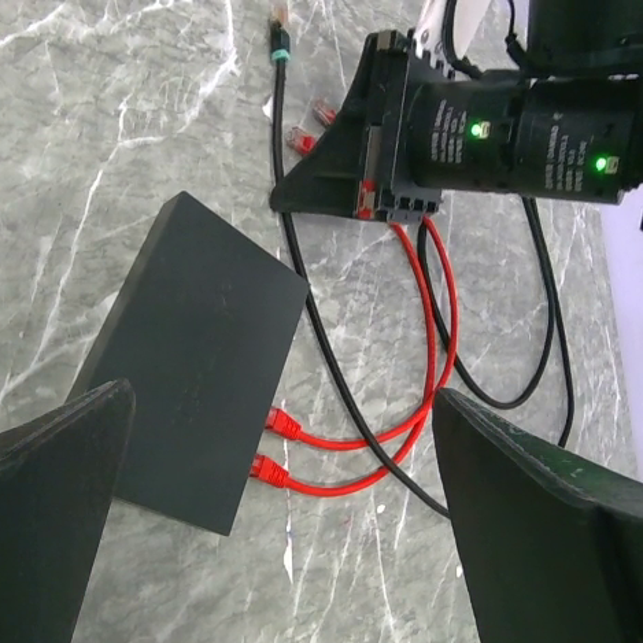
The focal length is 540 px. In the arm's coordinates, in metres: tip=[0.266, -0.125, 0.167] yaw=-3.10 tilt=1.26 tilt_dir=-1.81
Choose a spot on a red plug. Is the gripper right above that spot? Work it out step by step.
Red plug: at (268, 472)
Spot straight below the gripper: (83, 430)
Error right in the picture ~ 0.101 m
Error up in the picture ~ -0.017 m
Picture right, in the arm's axes = (cos(yaw), sin(yaw)) = (cos(-3.10), sin(-3.10)) = (-0.999, -0.042)
Picture up, in the arm's axes = (-sin(yaw), cos(yaw)) = (0.042, -0.999)
Move = error right * picture right + error up * picture up = 0.101 * (-0.999, -0.042) + (-0.017) * (0.042, -0.999) = (-0.102, 0.013) m
New position = tip + move = (0.266, -0.125) + (-0.102, 0.013) = (0.164, -0.112) m
Distance to move = sqrt((-0.102)**2 + 0.013**2) = 0.103 m
Lined up (within 0.02 m)? 0.103 >= 0.02, so no
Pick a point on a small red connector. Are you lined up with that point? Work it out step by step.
Small red connector: at (298, 137)
Spot straight below the gripper: (83, 430)
Error right in the picture ~ 0.123 m
Error up in the picture ~ 0.219 m
Picture right, in the arm's axes = (cos(yaw), sin(yaw)) = (cos(-3.10), sin(-3.10)) = (-0.999, -0.042)
Picture up, in the arm's axes = (-sin(yaw), cos(yaw)) = (0.042, -0.999)
Move = error right * picture right + error up * picture up = 0.123 * (-0.999, -0.042) + 0.219 * (0.042, -0.999) = (-0.114, -0.224) m
New position = tip + move = (0.266, -0.125) + (-0.114, -0.224) = (0.152, -0.349) m
Distance to move = sqrt((-0.114)**2 + (-0.224)**2) = 0.251 m
Lined up (within 0.02 m)? 0.251 >= 0.02, so no
